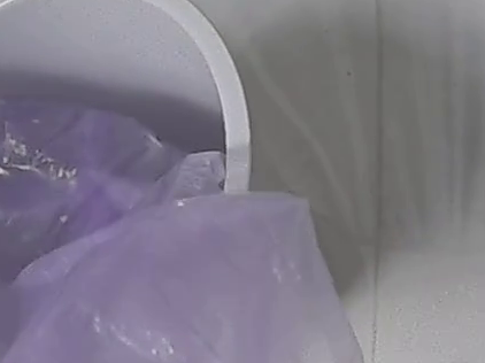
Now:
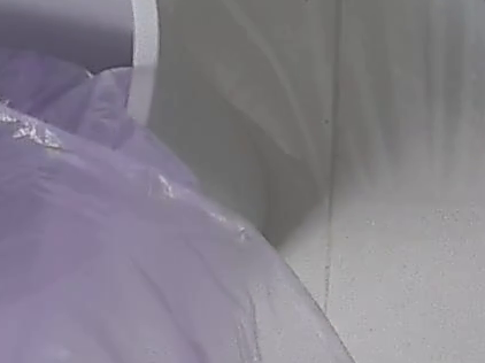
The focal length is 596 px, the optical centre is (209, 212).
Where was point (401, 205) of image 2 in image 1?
[441, 271]
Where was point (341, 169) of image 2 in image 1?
[384, 237]
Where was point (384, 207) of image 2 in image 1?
[425, 273]
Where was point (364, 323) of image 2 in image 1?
out of view
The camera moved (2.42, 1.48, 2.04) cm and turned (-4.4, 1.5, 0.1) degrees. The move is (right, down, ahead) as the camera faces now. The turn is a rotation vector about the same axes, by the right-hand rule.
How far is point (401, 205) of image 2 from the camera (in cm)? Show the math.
Same point in image 1: (441, 271)
Lens distortion: too large to triangulate
Depth by eye ~ 38.9 cm
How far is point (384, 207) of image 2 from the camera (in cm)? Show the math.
Same point in image 1: (425, 273)
Lens distortion: too large to triangulate
Depth by eye ~ 39.3 cm
